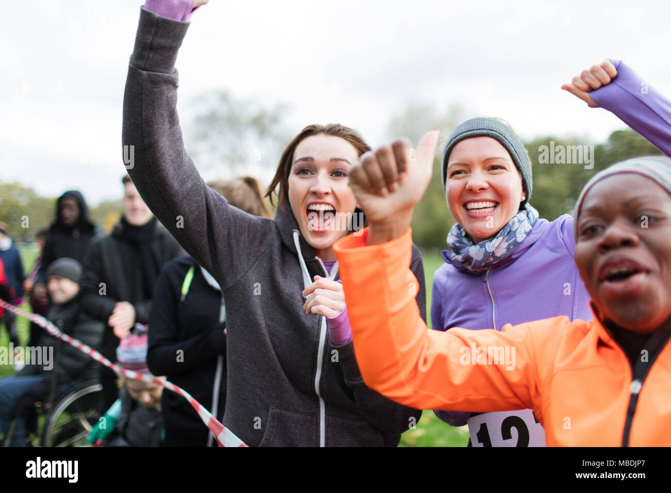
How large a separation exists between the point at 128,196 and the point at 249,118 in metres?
25.3

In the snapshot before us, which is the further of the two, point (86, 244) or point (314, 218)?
point (86, 244)

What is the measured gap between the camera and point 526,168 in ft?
7.78

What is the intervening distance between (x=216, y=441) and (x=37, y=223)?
5046 mm

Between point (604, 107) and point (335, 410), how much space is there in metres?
1.59

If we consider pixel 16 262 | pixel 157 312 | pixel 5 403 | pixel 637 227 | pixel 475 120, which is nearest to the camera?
pixel 637 227

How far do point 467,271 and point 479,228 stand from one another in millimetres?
255

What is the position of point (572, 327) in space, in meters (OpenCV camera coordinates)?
(0.71, 0.24, 1.47)

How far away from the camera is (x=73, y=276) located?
14.9 ft

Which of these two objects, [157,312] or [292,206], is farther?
[157,312]

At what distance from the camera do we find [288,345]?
1.93 metres

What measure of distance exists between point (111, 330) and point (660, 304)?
4.03m

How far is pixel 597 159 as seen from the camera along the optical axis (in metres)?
3.97

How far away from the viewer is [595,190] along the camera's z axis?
129cm

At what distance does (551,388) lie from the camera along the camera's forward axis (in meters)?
1.36

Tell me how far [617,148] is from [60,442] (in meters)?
5.26

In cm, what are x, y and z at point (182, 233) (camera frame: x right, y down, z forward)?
(-57, -5, 183)

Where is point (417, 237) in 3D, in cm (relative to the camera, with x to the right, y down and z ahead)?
(628, -69, 3775)

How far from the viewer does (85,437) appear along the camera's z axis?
176 inches

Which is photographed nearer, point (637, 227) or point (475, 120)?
point (637, 227)

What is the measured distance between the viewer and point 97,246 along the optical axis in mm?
4090

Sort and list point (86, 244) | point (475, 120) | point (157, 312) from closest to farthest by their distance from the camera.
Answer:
point (475, 120)
point (157, 312)
point (86, 244)

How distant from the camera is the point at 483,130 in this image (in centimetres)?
224
